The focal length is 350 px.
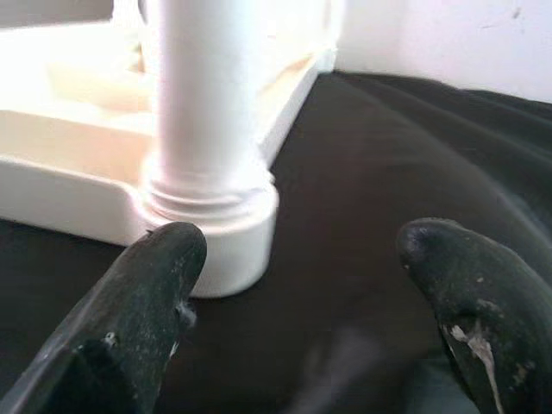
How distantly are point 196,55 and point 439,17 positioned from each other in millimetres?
487

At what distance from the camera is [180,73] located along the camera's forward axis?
0.345 ft

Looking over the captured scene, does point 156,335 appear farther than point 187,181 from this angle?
No

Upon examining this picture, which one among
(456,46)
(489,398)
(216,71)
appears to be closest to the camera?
(489,398)

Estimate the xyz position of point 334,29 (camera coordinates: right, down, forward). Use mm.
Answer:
(85, -250, 499)

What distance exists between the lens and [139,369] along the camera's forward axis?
0.062 m

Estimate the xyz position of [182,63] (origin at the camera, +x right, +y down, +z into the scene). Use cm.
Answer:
(-2.8, -4.2, 10.3)

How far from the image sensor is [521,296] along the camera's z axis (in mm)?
62

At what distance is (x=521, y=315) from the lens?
60 mm

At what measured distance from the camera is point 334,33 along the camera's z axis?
0.501 metres

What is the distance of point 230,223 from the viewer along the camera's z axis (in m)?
0.129

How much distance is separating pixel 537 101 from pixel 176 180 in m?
0.545

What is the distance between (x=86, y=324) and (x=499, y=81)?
57.4 cm

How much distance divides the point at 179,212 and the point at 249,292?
0.048 m

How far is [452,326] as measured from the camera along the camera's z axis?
0.242ft

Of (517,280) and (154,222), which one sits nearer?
(517,280)

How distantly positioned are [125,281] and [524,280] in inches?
2.92

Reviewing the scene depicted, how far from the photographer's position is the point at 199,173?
12.1cm

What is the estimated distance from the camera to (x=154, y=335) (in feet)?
0.220

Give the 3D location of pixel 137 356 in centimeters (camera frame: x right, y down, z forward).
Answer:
(-2.5, 2.7, 6.2)

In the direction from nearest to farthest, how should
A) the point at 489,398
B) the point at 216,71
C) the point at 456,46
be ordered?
the point at 489,398 < the point at 216,71 < the point at 456,46

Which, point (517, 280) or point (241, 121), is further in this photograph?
point (241, 121)
